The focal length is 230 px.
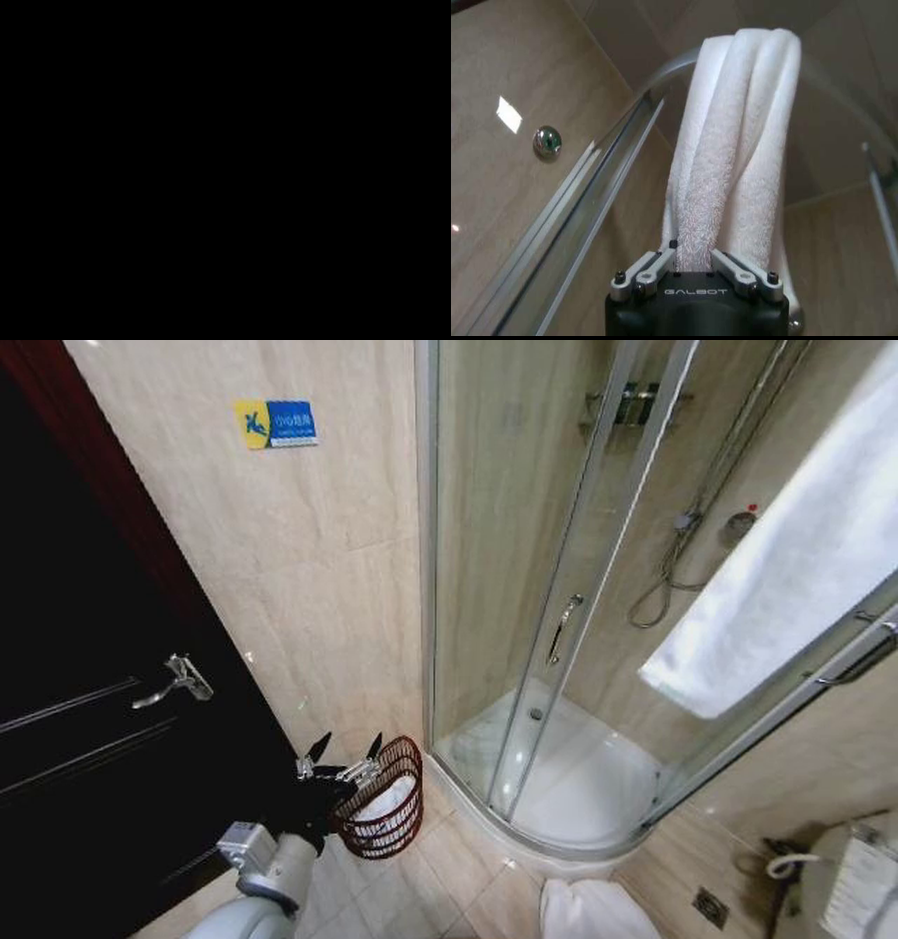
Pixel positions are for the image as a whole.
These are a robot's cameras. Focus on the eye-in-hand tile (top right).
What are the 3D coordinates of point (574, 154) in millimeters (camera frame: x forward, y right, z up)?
(888, -395, 55)

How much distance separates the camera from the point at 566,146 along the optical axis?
87.5 cm

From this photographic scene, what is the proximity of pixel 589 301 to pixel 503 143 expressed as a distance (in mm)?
486

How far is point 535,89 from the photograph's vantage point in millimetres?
850

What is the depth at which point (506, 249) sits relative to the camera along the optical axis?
66.7 centimetres

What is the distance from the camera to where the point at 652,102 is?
0.662 m

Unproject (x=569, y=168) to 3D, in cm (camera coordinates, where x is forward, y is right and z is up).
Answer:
(85.8, -40.3, 1.3)

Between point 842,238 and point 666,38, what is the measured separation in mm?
943

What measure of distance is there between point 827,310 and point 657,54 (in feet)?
3.316

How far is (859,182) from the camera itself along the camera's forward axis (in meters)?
0.933

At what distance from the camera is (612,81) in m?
1.113

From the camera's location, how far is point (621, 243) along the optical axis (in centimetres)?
93.1

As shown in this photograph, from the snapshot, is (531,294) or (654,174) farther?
(654,174)

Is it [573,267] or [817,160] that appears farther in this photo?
[817,160]

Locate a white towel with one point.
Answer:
[730,140]

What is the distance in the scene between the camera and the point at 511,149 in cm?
74.4

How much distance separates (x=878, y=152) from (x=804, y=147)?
459 mm
